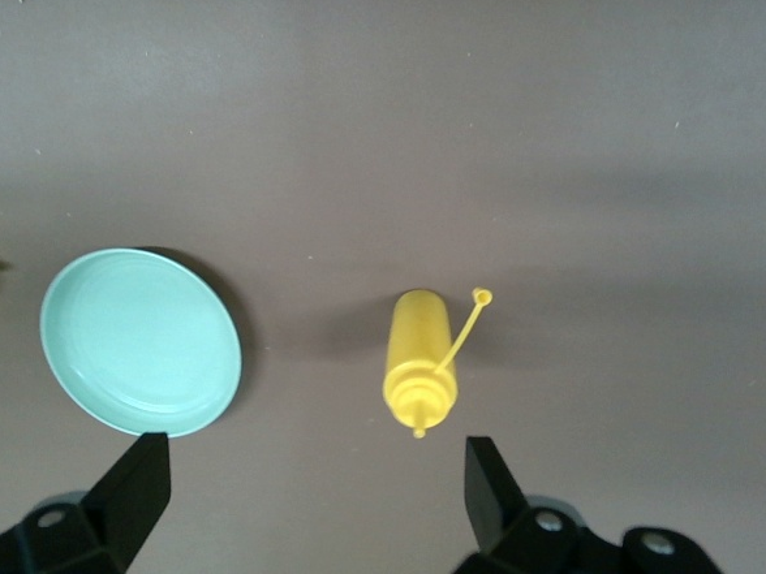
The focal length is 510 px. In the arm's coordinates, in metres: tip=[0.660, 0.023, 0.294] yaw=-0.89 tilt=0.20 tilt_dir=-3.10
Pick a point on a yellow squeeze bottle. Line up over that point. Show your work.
Yellow squeeze bottle: pixel (420, 382)
Spot straight below the gripper: (378, 242)
Gap right in the picture ≈ 0.036 m
Gap up in the picture ≈ -0.057 m
Picture right, in the arm's axes = (cos(yaw), sin(yaw)) = (cos(-0.89), sin(-0.89)) = (0.629, -0.777)
Picture up, in the arm's axes = (-sin(yaw), cos(yaw)) = (0.777, 0.629)
Move = gap right · picture right + gap up · picture up = 0.036 · (0.629, -0.777) + (-0.057) · (0.777, 0.629) = (-0.022, -0.064) m
Target = tip + move = (0.660, 0.023) + (-0.022, -0.064) = (0.638, -0.041) m
Distance to move = √((-0.022)² + (-0.064)²) = 0.068 m
Lined up before moving (within 0.02 m)? 0.068 ≥ 0.02, so no
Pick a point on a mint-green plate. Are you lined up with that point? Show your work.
Mint-green plate: pixel (138, 336)
Spot straight below the gripper: (378, 242)
Gap right in the picture ≈ -0.237 m
Gap up in the picture ≈ -0.099 m
Picture right, in the arm's axes = (cos(yaw), sin(yaw)) = (cos(-0.89), sin(-0.89)) = (0.629, -0.777)
Picture up, in the arm's axes = (-sin(yaw), cos(yaw)) = (0.777, 0.629)
Move = gap right · picture right + gap up · picture up = -0.237 · (0.629, -0.777) + (-0.099) · (0.777, 0.629) = (-0.226, 0.122) m
Target = tip + move = (0.660, 0.023) + (-0.226, 0.122) = (0.434, 0.145) m
Distance to move = √((-0.226)² + 0.122²) = 0.257 m
Lined up (within 0.02 m)? 0.257 ≥ 0.02, so no
